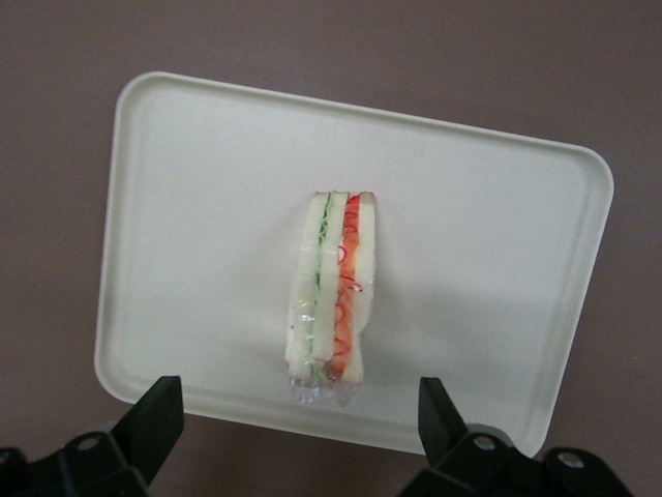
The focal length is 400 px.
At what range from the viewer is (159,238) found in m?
0.315

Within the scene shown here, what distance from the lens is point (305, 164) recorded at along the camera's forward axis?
304 millimetres

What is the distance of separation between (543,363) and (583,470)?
0.261 meters

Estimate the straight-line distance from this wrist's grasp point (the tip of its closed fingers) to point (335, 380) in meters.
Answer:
0.099

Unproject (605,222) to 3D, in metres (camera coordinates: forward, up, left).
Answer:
(0.305, 0.024, -0.208)

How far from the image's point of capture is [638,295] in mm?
314

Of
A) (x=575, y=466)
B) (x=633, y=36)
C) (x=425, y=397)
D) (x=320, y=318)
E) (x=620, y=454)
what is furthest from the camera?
(x=620, y=454)

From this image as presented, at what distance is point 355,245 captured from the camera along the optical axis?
0.855 feet

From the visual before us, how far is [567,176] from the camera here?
0.301 metres

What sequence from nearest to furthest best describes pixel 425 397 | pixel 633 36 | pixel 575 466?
pixel 575 466 < pixel 425 397 < pixel 633 36

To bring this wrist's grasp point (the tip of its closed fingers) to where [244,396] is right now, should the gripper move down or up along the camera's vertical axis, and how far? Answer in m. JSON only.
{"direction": "down", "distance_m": 0.066}

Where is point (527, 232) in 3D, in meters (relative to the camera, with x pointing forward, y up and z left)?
(0.308, 0.017, -0.149)

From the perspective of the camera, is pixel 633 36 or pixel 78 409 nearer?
pixel 633 36

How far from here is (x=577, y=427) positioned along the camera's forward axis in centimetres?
33.2

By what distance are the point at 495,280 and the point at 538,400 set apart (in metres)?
0.109

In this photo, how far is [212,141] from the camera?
30.2cm

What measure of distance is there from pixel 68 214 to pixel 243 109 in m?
0.163

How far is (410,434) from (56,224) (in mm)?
335

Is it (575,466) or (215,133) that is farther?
(215,133)

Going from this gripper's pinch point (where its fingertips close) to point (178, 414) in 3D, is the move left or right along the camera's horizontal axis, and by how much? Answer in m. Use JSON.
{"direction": "left", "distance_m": 0.044}

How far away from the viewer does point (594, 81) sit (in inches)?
11.45

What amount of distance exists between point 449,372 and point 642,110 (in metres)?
0.244

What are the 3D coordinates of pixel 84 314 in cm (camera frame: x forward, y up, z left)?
(32.8, -5.0, 20.5)

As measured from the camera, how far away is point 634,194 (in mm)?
302

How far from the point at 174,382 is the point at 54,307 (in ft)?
0.825

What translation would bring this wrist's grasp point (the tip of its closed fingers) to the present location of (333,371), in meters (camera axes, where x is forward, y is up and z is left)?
(0.091, -0.022, -0.012)

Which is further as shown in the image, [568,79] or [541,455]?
[541,455]
